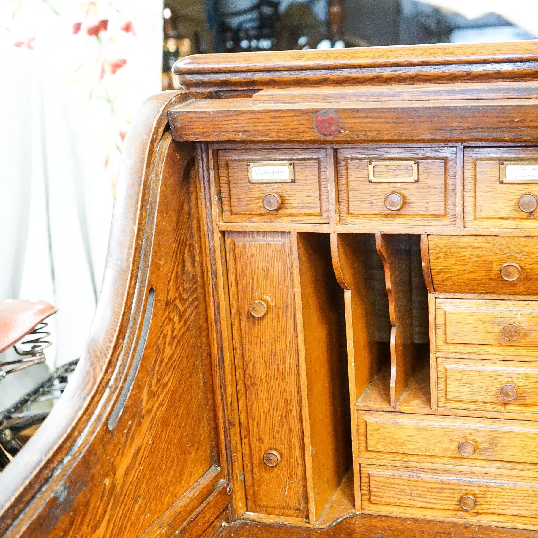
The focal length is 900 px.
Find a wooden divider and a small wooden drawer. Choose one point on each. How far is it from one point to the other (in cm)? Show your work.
Wooden divider: pixel (397, 308), depth ≈ 93.7 cm
Small wooden drawer: pixel (471, 441), depth ≈ 90.6 cm
Offset in the image plane ≈ 15.2 cm
Depth offset = 93.7 - 90.6 = 3.1 cm
Total distance = √(offset in the image plane² + depth offset²) = √(15.2² + 3.1²) = 15.5 cm
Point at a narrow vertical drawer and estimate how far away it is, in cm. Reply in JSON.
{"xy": [267, 370], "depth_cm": 90.4}
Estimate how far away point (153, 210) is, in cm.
81.4
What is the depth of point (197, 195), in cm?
87.2
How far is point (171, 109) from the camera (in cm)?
83.2
